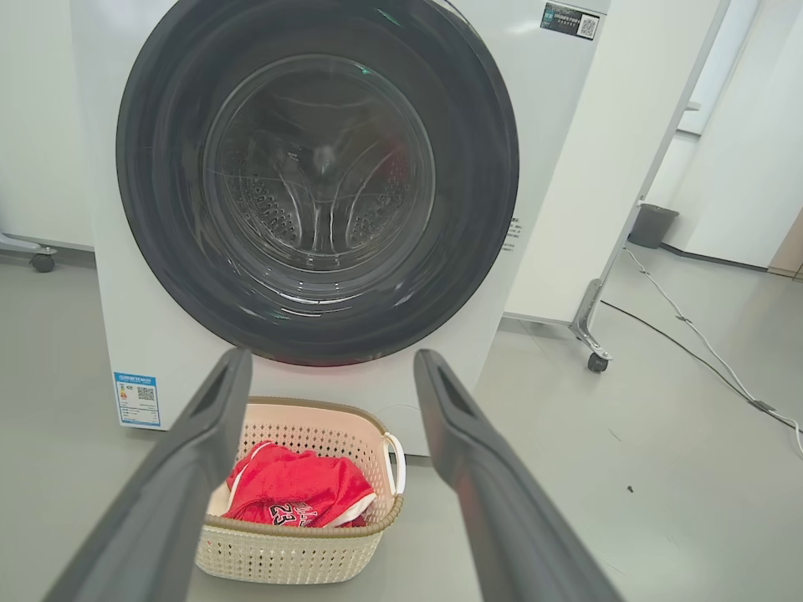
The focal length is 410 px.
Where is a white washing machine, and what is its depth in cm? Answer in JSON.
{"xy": [326, 135], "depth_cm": 46.8}
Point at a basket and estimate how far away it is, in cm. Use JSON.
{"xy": [256, 553], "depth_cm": 43.4}
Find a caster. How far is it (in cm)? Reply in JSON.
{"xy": [40, 262], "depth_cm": 107.8}
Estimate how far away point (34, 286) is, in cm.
98.5
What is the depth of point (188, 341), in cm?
57.5
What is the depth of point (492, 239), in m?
0.47
